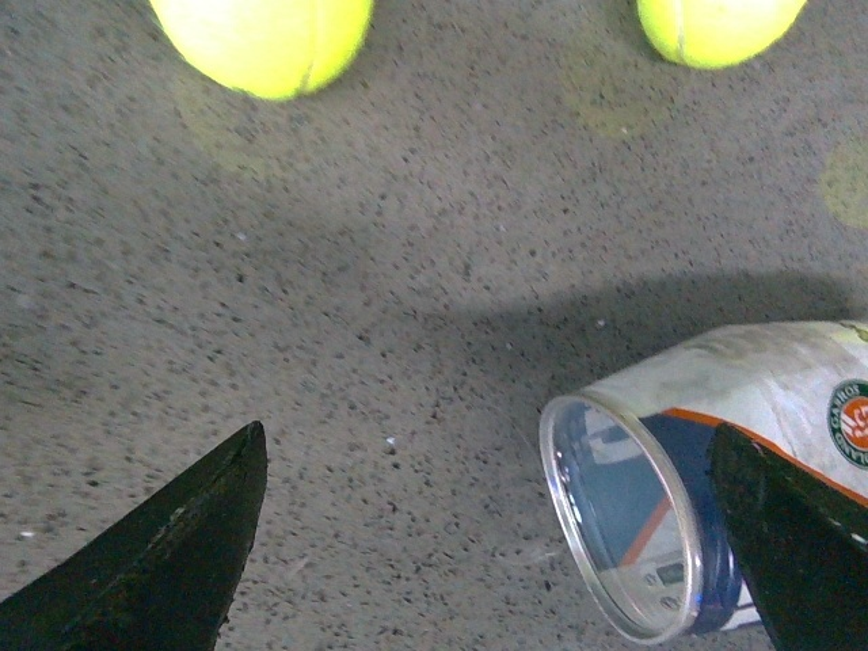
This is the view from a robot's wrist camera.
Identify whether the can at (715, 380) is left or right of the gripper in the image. Right
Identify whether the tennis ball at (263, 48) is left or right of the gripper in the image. Left
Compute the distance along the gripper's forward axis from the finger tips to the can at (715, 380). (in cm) ~6.7 centimetres
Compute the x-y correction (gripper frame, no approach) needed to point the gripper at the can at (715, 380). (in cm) Right 8.3 centimetres, down 3.2 centimetres
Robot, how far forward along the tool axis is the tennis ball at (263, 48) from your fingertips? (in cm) ~10.1 centimetres
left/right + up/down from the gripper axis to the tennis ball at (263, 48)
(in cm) Left 5.8 centimetres, up 6.3 centimetres
